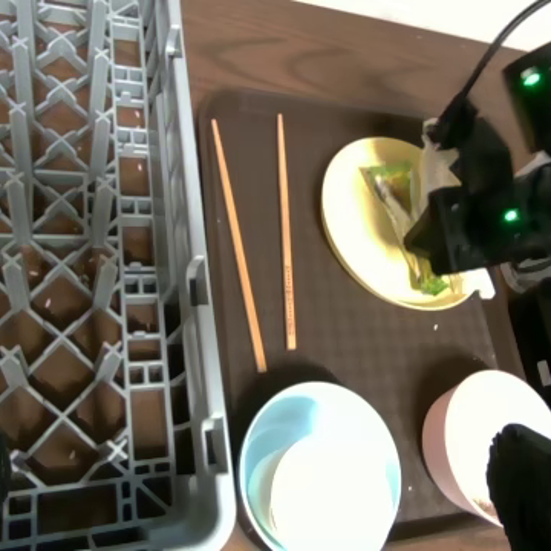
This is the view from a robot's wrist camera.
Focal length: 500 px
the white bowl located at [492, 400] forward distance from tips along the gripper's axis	10 inches.
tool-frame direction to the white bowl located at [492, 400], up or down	Down.
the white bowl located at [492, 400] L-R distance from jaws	Right: 8 inches.
